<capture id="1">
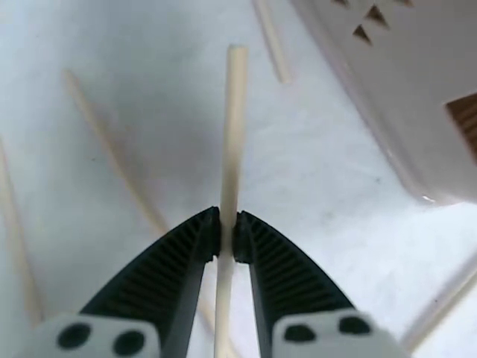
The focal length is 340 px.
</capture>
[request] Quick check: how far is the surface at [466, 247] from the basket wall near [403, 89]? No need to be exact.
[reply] 9 centimeters.
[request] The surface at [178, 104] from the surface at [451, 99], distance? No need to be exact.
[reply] 12 centimeters.
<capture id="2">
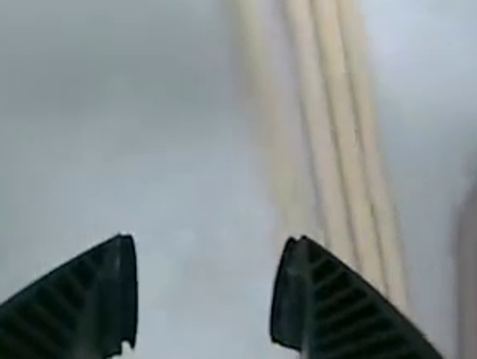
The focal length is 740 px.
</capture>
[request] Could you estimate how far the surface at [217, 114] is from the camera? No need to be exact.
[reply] 17 centimeters.
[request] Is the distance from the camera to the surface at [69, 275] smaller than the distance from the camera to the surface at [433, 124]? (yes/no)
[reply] Yes.
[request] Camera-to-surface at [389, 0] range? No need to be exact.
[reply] 18 centimeters.
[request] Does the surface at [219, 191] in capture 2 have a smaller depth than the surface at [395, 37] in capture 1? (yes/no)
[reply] No.
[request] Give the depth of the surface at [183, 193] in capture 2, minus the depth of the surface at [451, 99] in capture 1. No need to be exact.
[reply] 7 centimeters.
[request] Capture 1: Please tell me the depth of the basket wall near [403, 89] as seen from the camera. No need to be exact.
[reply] 12 centimeters.
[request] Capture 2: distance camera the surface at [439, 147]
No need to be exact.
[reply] 18 centimeters.
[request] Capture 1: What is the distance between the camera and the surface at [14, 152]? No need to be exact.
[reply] 17 centimeters.
